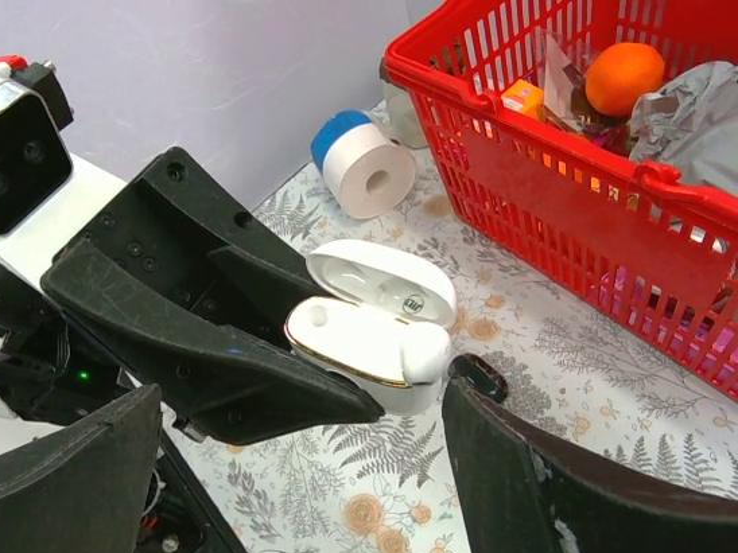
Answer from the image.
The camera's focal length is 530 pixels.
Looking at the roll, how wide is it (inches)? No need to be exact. 4 in.
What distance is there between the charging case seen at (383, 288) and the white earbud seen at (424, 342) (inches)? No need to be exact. 1 in.
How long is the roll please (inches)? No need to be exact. 6 in.
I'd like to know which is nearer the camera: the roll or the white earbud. The white earbud.
